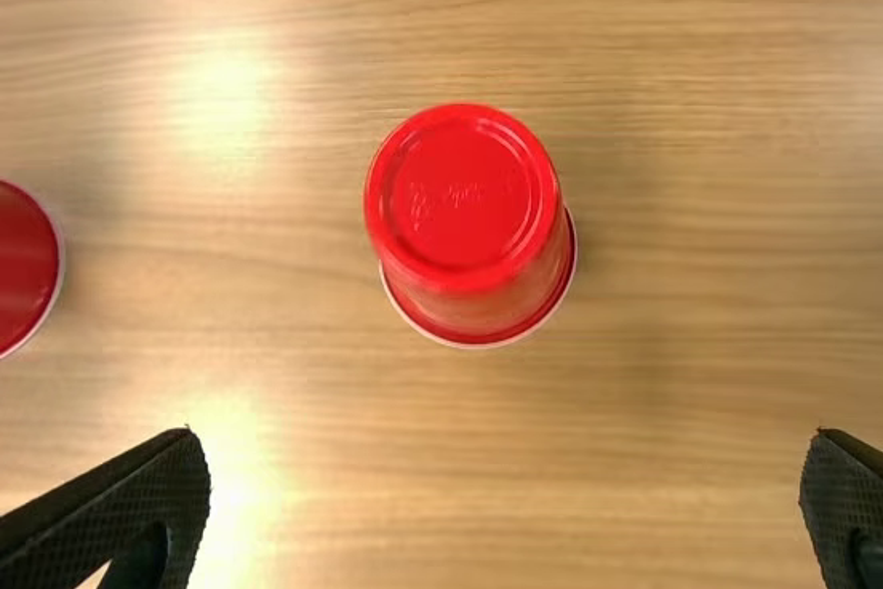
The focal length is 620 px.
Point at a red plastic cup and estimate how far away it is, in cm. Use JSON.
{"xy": [471, 226], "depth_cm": 19.4}
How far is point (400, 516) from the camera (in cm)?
28.7
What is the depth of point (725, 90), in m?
0.320
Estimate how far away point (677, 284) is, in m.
0.304
